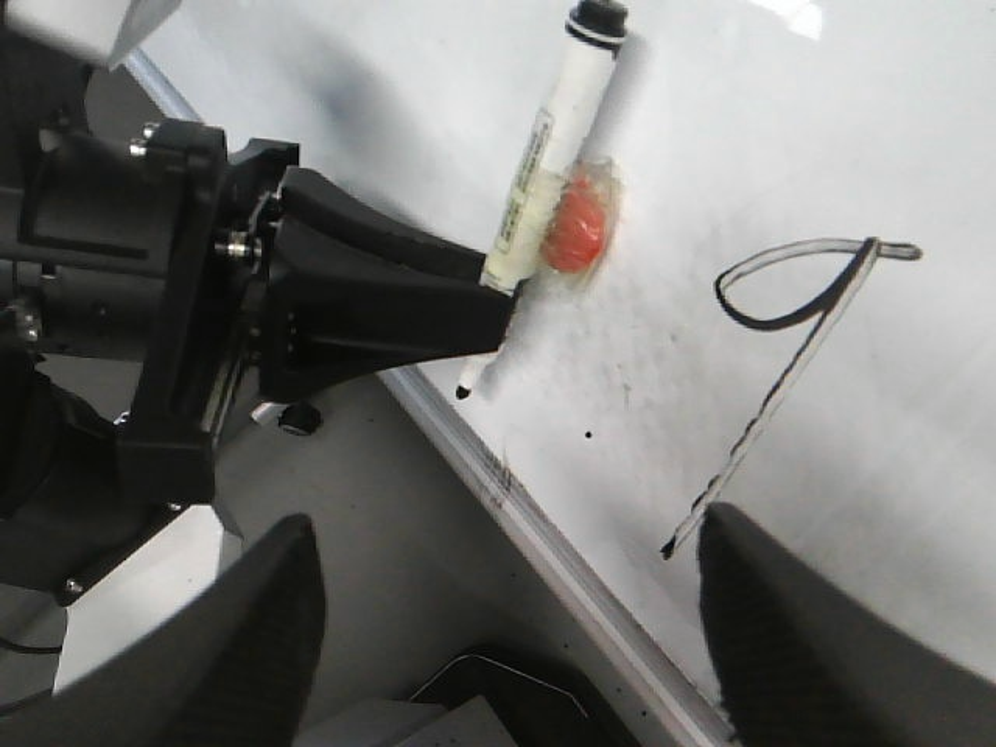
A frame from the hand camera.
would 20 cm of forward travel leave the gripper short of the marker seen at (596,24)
nope

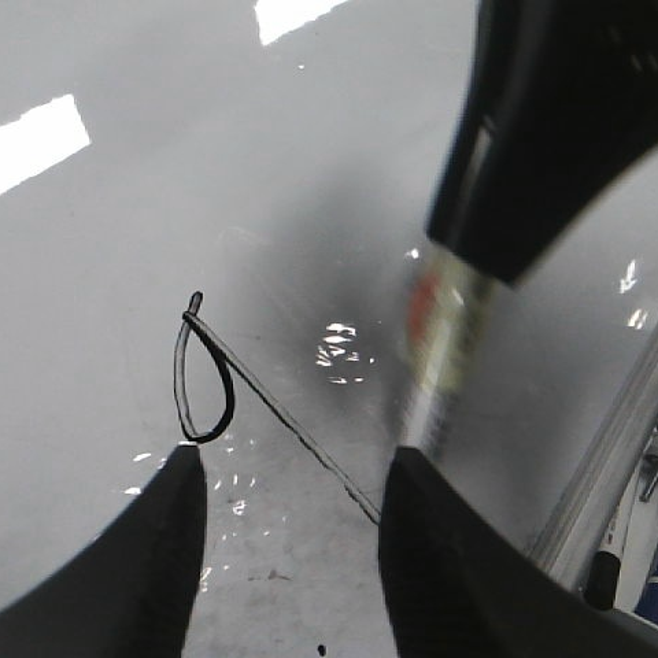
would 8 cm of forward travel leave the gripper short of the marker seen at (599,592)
yep

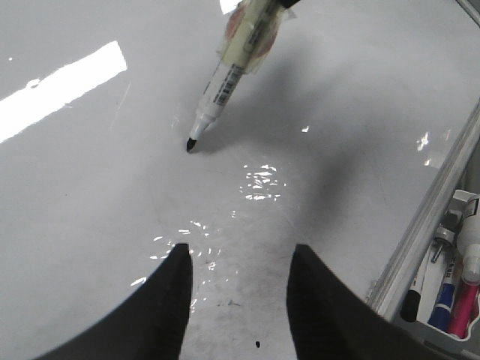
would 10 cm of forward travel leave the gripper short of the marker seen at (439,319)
yep

